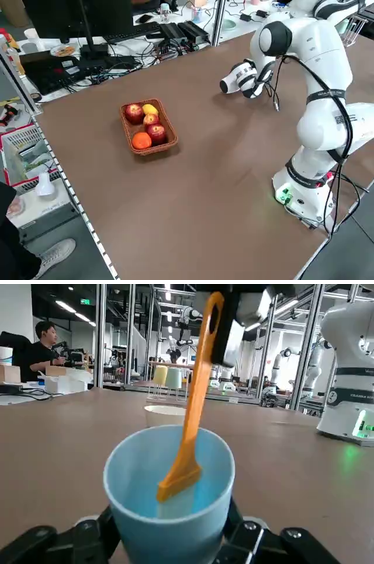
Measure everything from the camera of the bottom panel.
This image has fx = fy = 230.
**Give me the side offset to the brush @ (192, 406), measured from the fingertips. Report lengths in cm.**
It's 1.1cm to the right.

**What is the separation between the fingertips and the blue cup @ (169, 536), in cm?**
About 6.6cm from the blue cup @ (169, 536).

